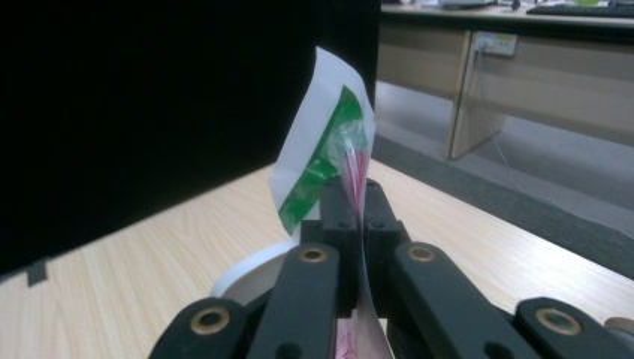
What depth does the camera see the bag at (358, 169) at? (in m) About 0.099 m.
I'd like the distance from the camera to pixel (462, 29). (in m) I'd say 1.538 m.
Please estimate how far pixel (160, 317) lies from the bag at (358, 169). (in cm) 37.1 cm or so.
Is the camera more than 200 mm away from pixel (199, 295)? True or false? true
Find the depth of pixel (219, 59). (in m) About 0.606 m from the camera.
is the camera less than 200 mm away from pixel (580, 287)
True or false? false
